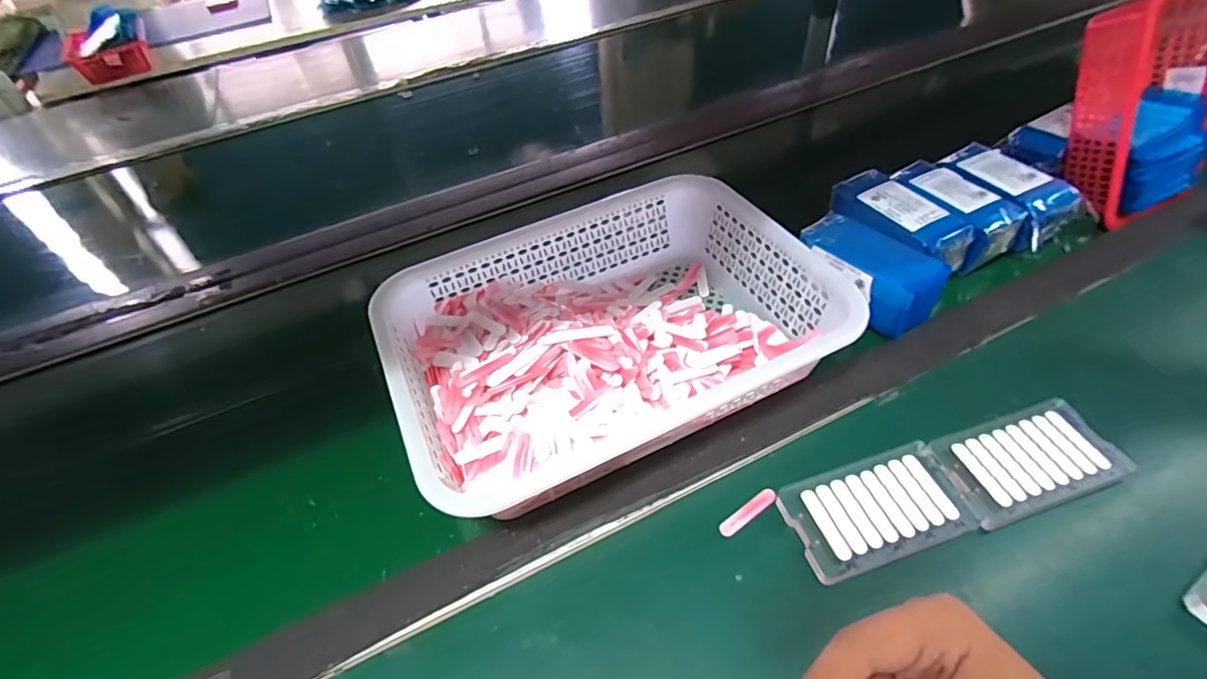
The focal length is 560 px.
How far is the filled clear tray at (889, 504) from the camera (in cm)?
39.4
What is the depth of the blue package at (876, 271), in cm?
53.2
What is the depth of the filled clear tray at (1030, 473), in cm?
41.3
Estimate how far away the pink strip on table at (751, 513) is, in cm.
40.6
